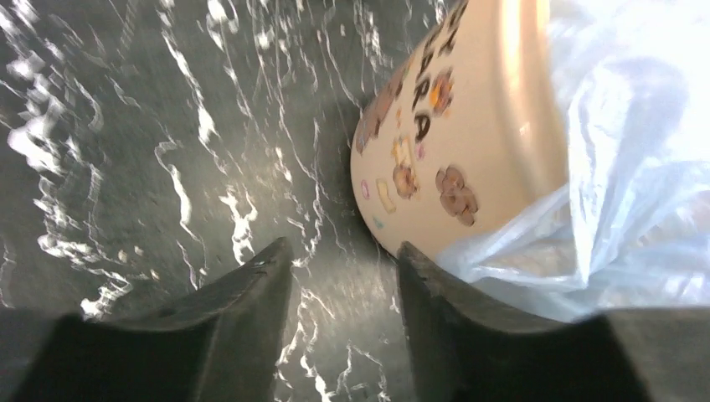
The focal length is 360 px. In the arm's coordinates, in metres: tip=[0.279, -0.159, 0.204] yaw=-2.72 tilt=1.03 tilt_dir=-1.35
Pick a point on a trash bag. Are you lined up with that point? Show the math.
Trash bag: pixel (604, 246)
Where the gripper would land if lowered vertically: (276, 248)
Gap right in the image: about 0.096 m
Gap up in the image: about 0.001 m
Image right, in the arm's axes = (cos(yaw), sin(yaw)) = (cos(-2.72), sin(-2.72)) = (-0.912, -0.409)
Image up, in the arm's axes = (-sin(yaw), cos(yaw)) = (0.409, -0.912)
Move = gap right * image right + gap up * image up = 0.096 * (-0.912, -0.409) + 0.001 * (0.409, -0.912) = (-0.087, -0.040) m
Goal = tip + move = (0.279, -0.159) + (-0.087, -0.040) = (0.192, -0.199) m
Length of the move = sqrt((-0.087)^2 + (-0.040)^2) = 0.096 m
Lined up (within 0.02 m)? 0.096 >= 0.02, so no
